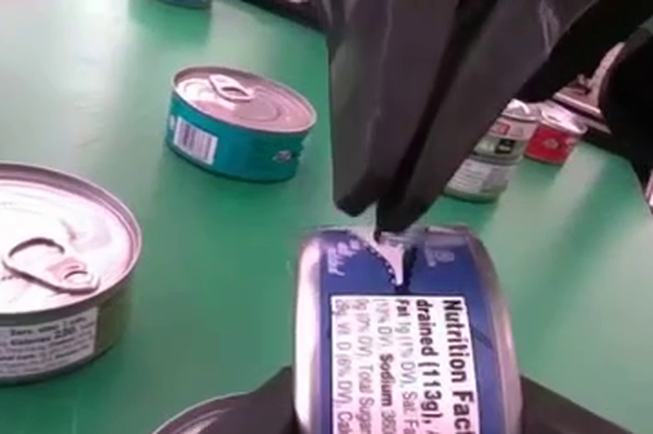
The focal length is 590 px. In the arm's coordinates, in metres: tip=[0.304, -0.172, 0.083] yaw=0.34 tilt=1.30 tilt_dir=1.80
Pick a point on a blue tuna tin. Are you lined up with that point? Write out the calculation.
Blue tuna tin: at (405, 418)
Going straight down, the gripper lands at: (397, 391)
Offset right in the image: about -0.007 m
Offset up in the image: about -0.021 m
Image right, in the arm's axes = (cos(yaw), sin(yaw)) = (cos(0.34), sin(0.34)) = (0.943, 0.333)
Image up, in the arm's axes = (-sin(yaw), cos(yaw)) = (-0.333, 0.943)
Move = offset right * image right + offset up * image up = -0.007 * (0.943, 0.333) + (-0.021) * (-0.333, 0.943) = (0.000, -0.022) m
Target = tip + move = (0.304, -0.172) + (0.000, -0.022) = (0.304, -0.194) m
Length of the move = sqrt(0.000^2 + (-0.022)^2) = 0.022 m
Lined up (within 0.02 m)? 0.022 >= 0.02, so no
